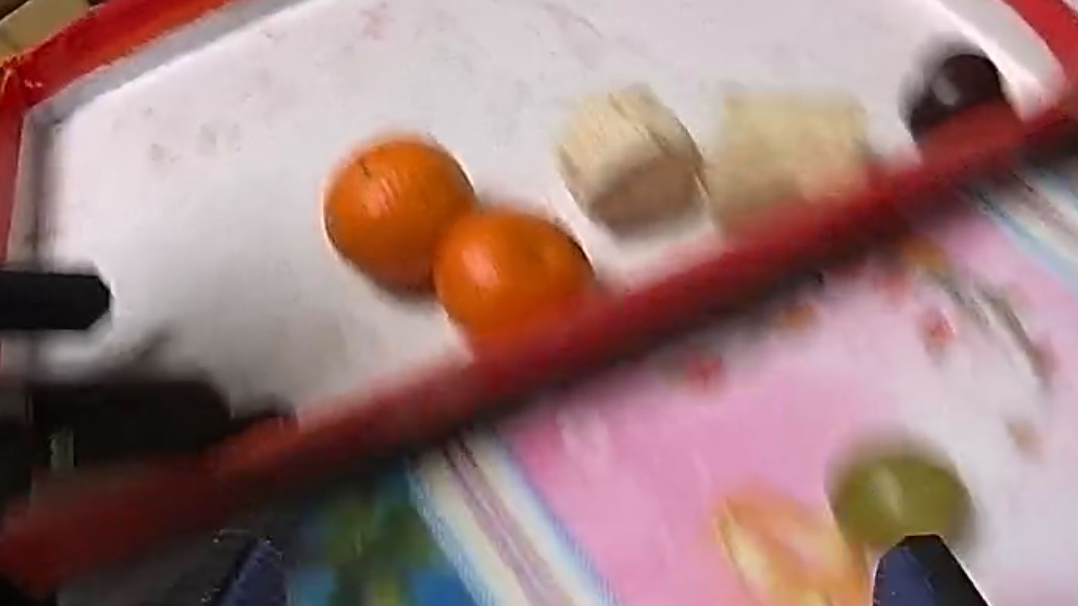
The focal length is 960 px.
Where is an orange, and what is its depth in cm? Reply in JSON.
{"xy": [388, 208], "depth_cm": 21.4}
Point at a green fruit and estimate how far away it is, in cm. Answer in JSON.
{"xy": [900, 489], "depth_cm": 16.6}
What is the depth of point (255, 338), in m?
0.23
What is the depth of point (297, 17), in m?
0.32
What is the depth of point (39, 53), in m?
0.30
